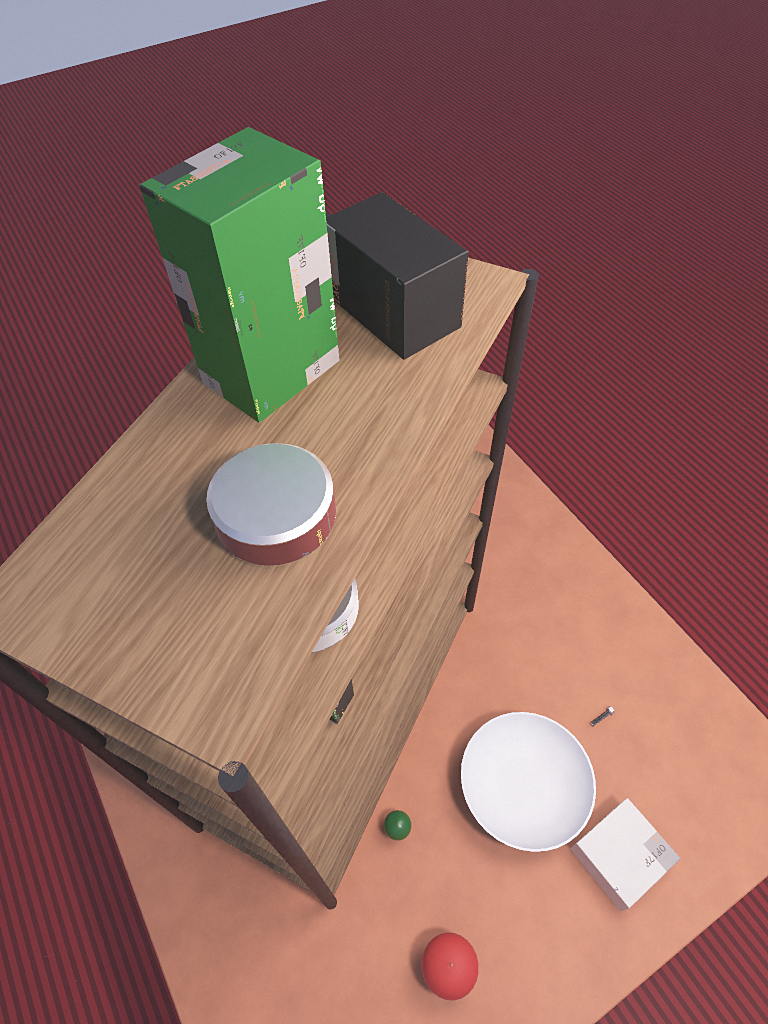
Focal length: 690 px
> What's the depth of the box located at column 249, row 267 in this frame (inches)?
17.4 inches.
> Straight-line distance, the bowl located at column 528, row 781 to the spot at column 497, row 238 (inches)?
95.7 inches.
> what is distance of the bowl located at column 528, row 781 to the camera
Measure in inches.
40.6 inches.
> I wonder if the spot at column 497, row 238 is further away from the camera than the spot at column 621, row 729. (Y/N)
Y.
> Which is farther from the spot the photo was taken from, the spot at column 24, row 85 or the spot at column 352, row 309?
The spot at column 24, row 85.
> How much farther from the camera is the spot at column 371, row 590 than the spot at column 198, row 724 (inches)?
7.9 inches.
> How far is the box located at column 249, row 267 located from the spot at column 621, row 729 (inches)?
36.5 inches.
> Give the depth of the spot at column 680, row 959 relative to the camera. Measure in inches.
56.7 inches.
